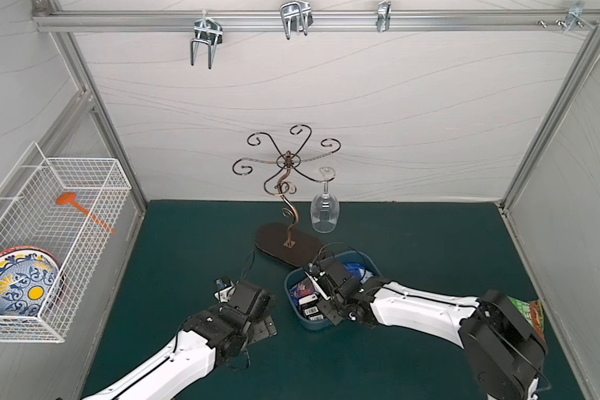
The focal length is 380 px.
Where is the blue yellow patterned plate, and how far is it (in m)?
(16, 281), 0.632 m
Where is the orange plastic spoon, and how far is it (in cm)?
(67, 198), 79.4 cm
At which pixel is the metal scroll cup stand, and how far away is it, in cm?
(291, 243), 111.1 cm
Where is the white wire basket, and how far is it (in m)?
(28, 264), 0.631 m
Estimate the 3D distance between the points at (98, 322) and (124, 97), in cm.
59.0
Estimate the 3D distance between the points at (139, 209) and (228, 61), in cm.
59.3
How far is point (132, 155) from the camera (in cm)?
111.4
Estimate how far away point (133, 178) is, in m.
1.156
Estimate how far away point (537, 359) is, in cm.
52.3
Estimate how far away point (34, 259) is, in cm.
62.4
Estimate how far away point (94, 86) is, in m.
0.943
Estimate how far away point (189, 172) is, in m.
1.162
